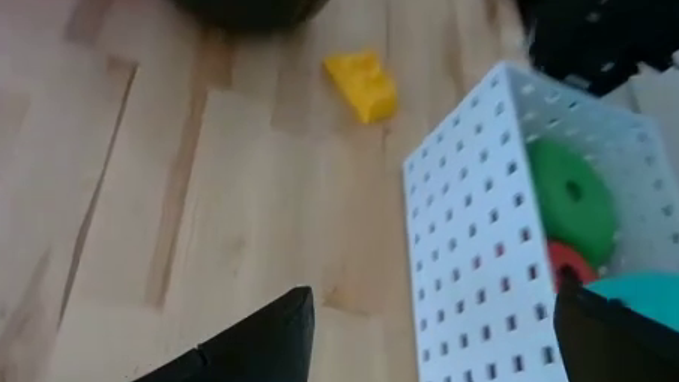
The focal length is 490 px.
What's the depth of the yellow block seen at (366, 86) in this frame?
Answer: ~37.2 centimetres
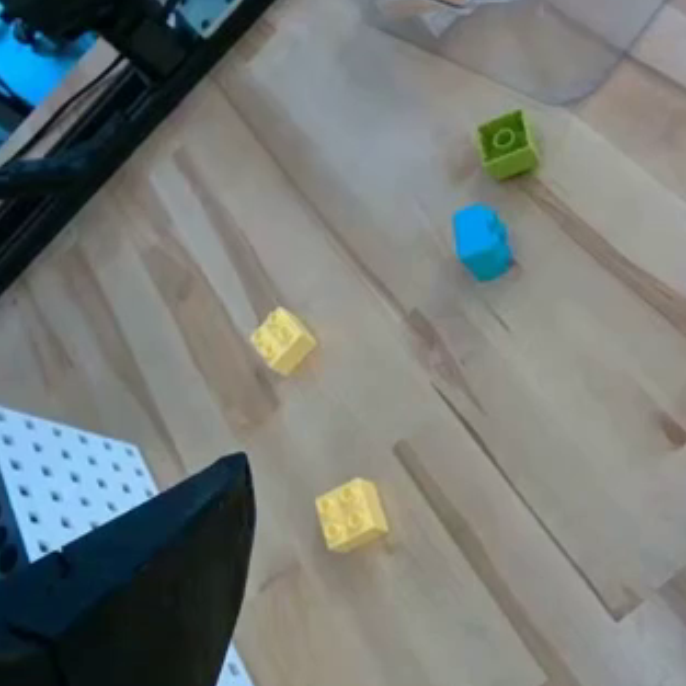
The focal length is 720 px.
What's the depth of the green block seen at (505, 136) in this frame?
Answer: ~43.8 centimetres
